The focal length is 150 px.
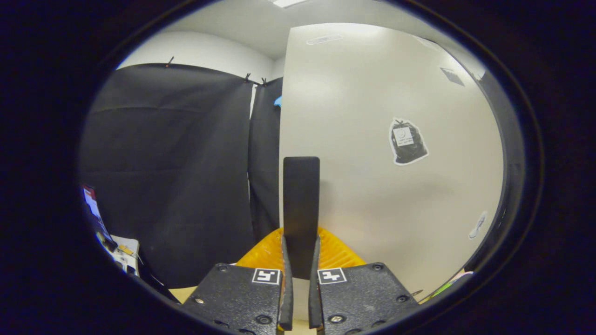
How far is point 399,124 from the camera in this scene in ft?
0.376

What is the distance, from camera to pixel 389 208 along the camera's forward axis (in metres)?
0.116

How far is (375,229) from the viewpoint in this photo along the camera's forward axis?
11.9 centimetres

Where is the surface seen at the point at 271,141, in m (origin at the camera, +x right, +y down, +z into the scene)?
(-0.169, -0.206, 0.895)

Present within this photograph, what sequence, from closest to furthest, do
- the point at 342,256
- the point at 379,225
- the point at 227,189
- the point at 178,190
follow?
1. the point at 342,256
2. the point at 379,225
3. the point at 178,190
4. the point at 227,189

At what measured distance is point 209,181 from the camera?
28.09 inches

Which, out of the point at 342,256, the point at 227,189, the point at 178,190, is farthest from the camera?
the point at 227,189

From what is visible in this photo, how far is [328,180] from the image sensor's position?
140 mm

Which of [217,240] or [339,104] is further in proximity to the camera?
[217,240]

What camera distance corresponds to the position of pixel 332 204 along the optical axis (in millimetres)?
138

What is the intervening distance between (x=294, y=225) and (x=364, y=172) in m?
0.082

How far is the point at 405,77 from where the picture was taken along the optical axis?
104 mm

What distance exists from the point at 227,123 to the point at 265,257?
862 millimetres

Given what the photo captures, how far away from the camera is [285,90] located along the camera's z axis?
0.167 metres

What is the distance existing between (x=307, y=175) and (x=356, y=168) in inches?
1.89

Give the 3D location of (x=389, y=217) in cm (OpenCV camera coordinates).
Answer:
(8.5, 5.0, 11.5)

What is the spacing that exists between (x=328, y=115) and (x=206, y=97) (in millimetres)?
831

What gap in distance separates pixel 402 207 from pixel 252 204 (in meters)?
0.996

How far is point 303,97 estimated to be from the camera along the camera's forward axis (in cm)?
15.5

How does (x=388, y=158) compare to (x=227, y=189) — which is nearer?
(x=388, y=158)

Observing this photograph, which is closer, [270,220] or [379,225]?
[379,225]

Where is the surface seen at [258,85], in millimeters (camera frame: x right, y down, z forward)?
(-282, -678, 855)

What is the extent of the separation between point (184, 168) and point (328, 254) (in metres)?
0.813
